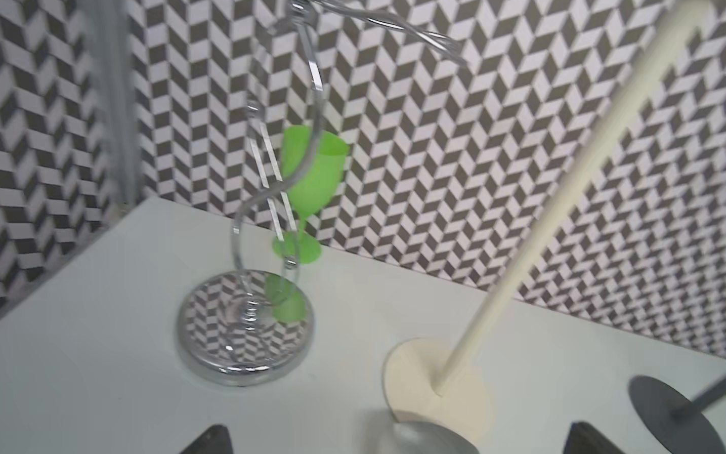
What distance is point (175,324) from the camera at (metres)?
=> Maybe 0.400 m.
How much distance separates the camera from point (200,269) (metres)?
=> Its depth is about 0.476 m.
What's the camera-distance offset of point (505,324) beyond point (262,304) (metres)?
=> Close to 0.123 m.
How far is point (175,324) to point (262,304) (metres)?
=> 0.098 m
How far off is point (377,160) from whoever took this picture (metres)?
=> I'd say 0.512 m.
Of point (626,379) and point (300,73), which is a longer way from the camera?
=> Point (626,379) is more distant.
